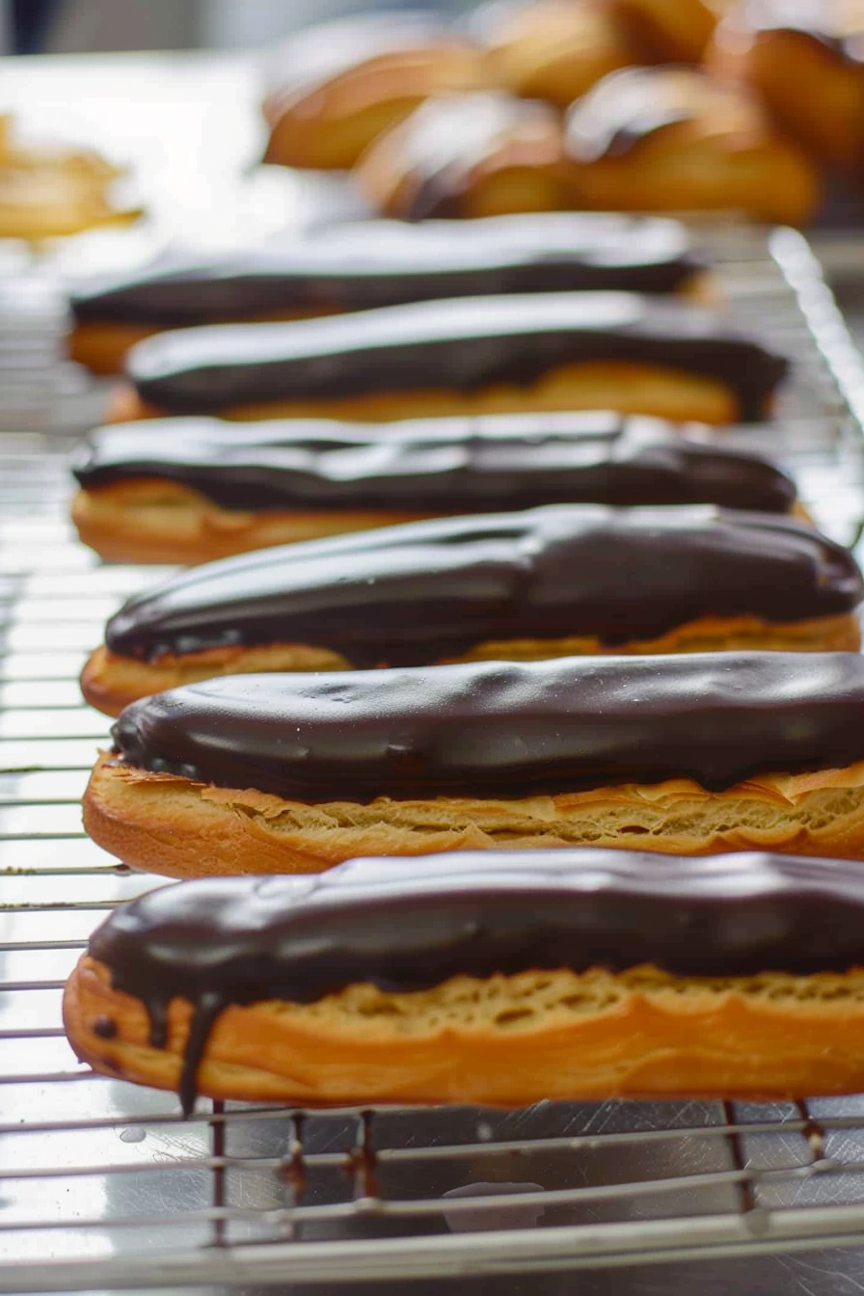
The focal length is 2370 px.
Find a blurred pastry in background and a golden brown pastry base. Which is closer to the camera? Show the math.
Blurred pastry in background: at (380, 275), depth: about 51.2 cm
Golden brown pastry base: at (206, 524), depth: about 44.1 cm
Compare the depths: 44.1 < 51.2
Answer: golden brown pastry base
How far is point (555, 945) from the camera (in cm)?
32.9
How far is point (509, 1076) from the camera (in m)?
0.331
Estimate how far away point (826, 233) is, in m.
0.581
